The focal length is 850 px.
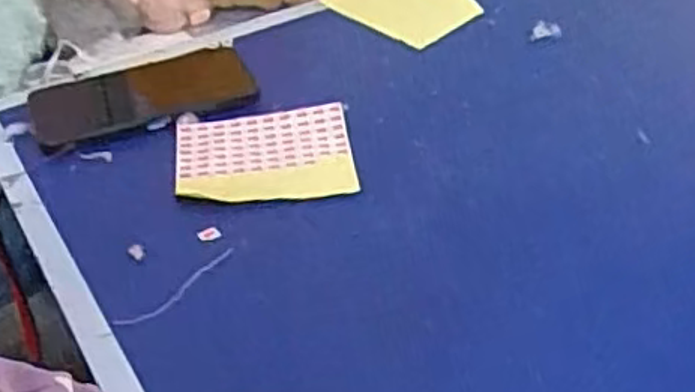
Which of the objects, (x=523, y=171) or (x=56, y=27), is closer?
(x=523, y=171)

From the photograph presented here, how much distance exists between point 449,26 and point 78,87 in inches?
11.87

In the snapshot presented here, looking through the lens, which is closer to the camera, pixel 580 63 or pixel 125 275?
pixel 125 275

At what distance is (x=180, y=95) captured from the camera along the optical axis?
656 mm

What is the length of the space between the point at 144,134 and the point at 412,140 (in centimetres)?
18.8

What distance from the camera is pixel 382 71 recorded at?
2.192 feet

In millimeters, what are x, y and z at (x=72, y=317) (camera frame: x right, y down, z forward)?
(-156, 69, 471)

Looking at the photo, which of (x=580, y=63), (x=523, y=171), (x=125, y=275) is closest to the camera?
(x=125, y=275)

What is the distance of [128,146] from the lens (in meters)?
0.588

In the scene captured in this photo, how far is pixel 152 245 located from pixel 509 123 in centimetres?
26.5

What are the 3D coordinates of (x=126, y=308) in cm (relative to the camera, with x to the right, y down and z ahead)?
(-12.4, 6.3, 46.9)

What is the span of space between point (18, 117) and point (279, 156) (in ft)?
0.643

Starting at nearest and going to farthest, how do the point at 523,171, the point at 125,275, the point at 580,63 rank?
the point at 125,275
the point at 523,171
the point at 580,63

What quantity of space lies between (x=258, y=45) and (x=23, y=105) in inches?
7.59

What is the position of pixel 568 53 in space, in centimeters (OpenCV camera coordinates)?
(16.8, -10.8, 67.4)

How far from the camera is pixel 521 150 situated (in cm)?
58.9

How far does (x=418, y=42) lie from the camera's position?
702mm

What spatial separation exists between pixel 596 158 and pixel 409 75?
0.160 m

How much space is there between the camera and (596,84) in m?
0.633

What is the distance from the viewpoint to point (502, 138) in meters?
0.601

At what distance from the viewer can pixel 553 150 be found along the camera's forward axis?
1.925 feet

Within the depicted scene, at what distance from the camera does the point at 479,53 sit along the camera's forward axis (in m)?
0.687

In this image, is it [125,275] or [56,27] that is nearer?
[125,275]
